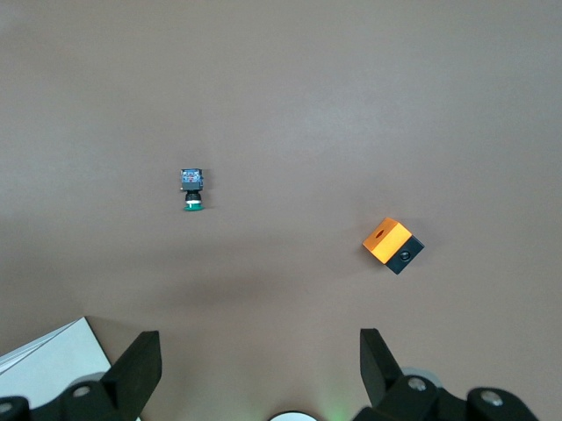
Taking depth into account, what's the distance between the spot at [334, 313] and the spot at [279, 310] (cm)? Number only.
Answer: 11.1
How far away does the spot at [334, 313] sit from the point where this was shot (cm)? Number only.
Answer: 69.3
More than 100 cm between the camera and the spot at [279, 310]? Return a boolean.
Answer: false
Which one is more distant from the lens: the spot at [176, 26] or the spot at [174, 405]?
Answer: spot at [174, 405]
